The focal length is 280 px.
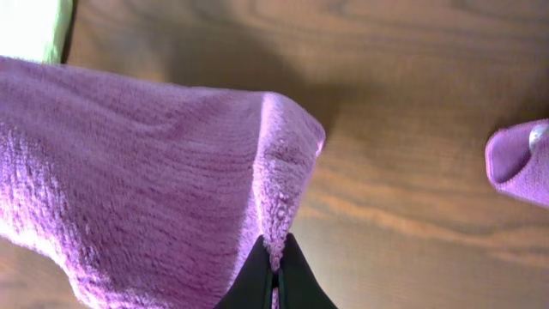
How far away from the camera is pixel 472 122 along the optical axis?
0.273 meters

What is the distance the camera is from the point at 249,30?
1.149 ft

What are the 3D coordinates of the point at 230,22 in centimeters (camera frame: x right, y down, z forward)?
(-5.4, -16.9, 35.9)

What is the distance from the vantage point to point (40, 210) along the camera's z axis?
185 millimetres

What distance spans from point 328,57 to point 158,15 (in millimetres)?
252

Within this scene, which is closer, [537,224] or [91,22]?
[537,224]

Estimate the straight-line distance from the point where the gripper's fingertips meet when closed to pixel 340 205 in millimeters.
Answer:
212

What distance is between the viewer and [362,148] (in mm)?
296

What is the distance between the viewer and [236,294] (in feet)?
0.198

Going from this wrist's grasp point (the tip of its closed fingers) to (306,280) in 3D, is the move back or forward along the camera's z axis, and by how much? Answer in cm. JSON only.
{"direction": "back", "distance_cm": 3.0}

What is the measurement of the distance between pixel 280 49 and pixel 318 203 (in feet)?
0.615

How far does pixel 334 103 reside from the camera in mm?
310

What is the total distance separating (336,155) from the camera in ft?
0.990

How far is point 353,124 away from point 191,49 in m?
0.232

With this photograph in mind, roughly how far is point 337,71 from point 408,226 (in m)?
0.180

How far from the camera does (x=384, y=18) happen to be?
1.017 feet

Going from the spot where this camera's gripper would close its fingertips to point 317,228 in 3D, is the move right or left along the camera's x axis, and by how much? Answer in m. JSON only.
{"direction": "right", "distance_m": 0.049}

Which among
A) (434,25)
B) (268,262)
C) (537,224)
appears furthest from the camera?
(434,25)

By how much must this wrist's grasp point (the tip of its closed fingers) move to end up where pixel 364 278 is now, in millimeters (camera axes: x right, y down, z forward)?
(93, 91, 182)

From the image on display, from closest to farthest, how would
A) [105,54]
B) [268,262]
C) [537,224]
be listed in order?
[268,262]
[537,224]
[105,54]

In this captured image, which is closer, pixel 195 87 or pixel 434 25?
pixel 434 25

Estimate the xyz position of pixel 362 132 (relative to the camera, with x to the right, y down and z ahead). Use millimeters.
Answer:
(97, -22, 299)

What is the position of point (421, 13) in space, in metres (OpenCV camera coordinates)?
(0.163, -0.153, 0.301)

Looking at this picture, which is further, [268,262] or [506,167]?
[506,167]

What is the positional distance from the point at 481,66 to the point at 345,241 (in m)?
0.225

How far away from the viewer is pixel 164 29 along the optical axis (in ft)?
1.259

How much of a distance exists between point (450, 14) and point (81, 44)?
49.7cm
